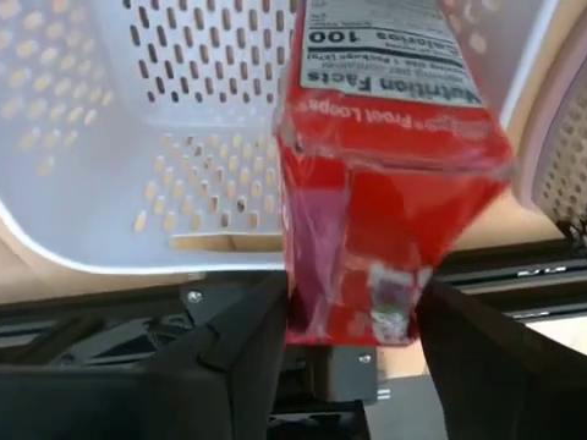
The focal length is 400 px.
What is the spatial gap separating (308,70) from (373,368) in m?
0.316

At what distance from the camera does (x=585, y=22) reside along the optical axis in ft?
0.538

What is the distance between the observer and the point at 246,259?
16.1 cm

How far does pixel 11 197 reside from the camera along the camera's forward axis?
0.131 meters

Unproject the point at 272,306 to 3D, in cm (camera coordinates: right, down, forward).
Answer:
(-0.4, 1.8, 8.5)

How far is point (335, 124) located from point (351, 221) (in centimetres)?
1.7

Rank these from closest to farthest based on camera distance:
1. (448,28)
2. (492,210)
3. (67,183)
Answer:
(448,28)
(67,183)
(492,210)

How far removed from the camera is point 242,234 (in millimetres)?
167

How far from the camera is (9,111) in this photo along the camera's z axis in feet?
0.427

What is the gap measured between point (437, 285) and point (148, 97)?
0.511 ft

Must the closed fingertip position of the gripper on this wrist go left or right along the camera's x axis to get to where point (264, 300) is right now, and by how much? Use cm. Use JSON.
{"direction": "left", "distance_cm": 2.5}

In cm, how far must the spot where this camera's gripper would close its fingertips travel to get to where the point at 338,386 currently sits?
24.7

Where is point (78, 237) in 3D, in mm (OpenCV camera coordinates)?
(-79, 7, 152)

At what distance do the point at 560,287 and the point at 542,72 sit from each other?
0.179m

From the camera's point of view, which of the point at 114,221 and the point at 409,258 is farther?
the point at 114,221

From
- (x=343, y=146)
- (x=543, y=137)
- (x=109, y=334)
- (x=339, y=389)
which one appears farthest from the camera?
(x=339, y=389)

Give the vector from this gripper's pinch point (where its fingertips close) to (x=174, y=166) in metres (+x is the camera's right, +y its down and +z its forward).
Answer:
(-0.071, -0.043, 0.073)

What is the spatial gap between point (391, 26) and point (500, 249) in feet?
0.744

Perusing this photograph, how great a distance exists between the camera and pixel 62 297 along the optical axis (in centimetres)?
30.2

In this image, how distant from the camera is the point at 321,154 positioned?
6.2cm

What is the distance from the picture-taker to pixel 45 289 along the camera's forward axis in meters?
0.296

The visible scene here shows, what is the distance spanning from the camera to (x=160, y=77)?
0.184 metres

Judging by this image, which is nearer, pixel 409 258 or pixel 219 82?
pixel 409 258

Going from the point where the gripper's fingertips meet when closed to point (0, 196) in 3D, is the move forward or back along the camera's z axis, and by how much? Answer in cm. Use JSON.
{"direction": "forward", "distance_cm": 1.9}

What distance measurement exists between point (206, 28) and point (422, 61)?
12.0 centimetres

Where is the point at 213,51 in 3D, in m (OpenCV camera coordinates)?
(-0.035, -0.073, 0.176)
